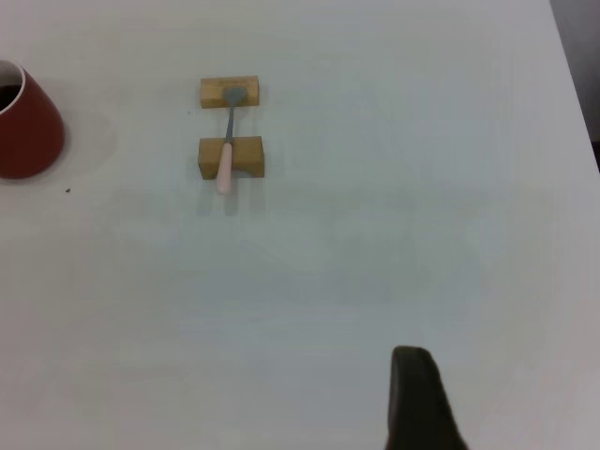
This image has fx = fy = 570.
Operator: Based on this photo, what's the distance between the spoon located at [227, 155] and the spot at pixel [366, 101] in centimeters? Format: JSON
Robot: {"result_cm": 16.7}
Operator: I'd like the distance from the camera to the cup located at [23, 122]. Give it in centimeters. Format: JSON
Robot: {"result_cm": 52.2}
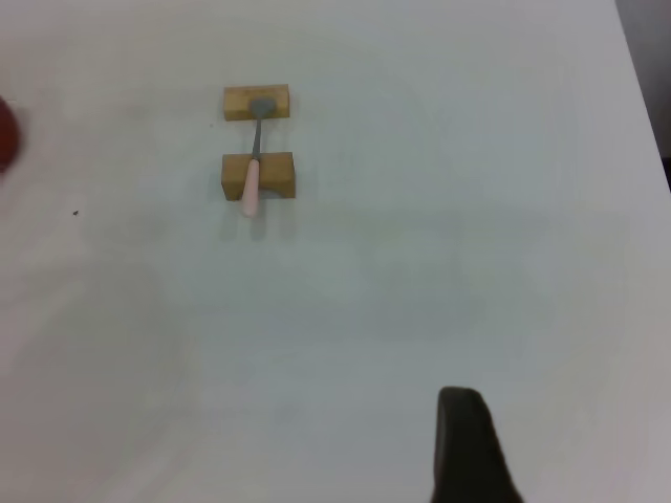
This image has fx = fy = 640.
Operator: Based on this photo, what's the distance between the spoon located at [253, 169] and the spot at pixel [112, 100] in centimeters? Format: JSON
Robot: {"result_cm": 18.1}
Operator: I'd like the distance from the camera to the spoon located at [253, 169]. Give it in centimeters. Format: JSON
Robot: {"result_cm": 53.9}
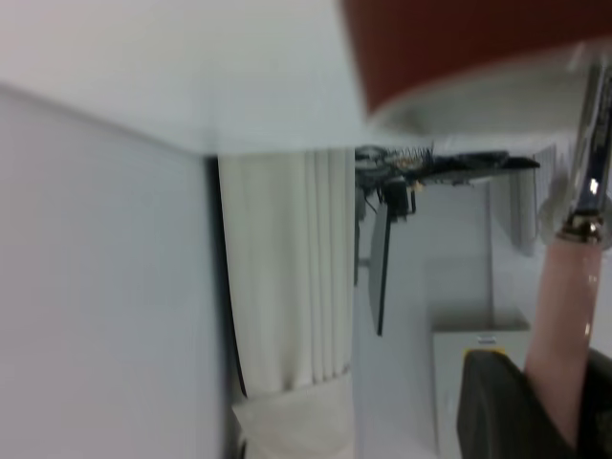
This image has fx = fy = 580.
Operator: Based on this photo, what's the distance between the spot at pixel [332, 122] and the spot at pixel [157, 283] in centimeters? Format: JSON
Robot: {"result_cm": 24.0}
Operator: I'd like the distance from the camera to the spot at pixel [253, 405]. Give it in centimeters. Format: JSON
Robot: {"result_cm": 81.1}
